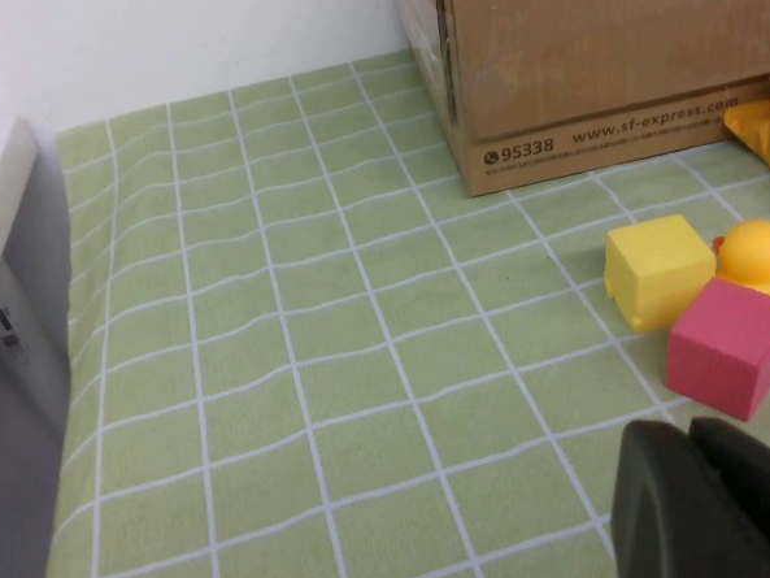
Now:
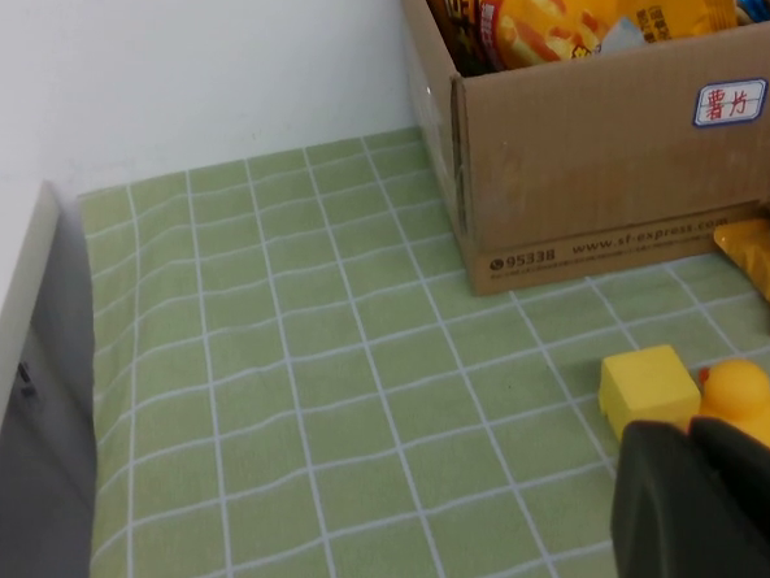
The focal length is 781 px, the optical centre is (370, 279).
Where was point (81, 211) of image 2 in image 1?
[59, 148]
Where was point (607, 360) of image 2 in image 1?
[612, 233]
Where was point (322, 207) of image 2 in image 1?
[308, 127]
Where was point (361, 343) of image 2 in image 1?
[349, 248]
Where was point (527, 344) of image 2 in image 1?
[526, 237]
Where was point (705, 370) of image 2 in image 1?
[719, 238]
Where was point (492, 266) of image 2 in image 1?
[487, 160]
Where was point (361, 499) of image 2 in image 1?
[349, 391]
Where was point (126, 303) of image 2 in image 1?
[103, 229]
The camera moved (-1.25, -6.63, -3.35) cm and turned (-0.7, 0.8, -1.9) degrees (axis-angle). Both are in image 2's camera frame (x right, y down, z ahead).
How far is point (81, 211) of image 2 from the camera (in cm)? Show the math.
Match in image 1: (59, 148)
Lens distortion: small
Without the rotation = (59, 148) rotated by (0.7, -0.8, 1.9) degrees = (50, 127)
Parallax in y = 127 - 211 = -84 px
Pixels from centre = 127 - 279 = -152 px
Depth = (focal length * move down - pixels from centre * move ahead) / parallax = (781 * (-6.63) - (-152) * (-3.35)) / (-84) = (-5178.03 - 509.2) / (-84) = -5687.23 / (-84) = 67.7 cm
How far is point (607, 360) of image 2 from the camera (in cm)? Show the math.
Match in image 1: (612, 233)
Lens distortion: small
Without the rotation = (612, 233) rotated by (0.7, -0.8, 1.9) degrees = (602, 231)
Parallax in y = 231 - 360 = -129 px
Pixels from centre = 231 - 279 = -48 px
Depth = (focal length * move down - pixels from centre * move ahead) / parallax = (781 * (-6.63) - (-48) * (-3.35)) / (-129) = (-5178.03 - 160.8) / (-129) = -5338.83 / (-129) = 41.4 cm
